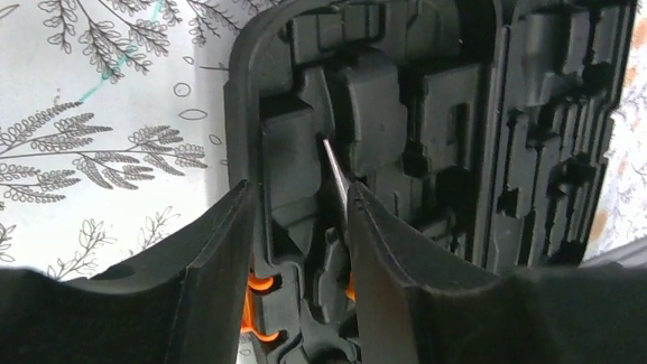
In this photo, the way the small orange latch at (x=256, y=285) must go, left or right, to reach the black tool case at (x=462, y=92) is right.
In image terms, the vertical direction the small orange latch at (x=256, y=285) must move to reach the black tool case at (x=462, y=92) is up.
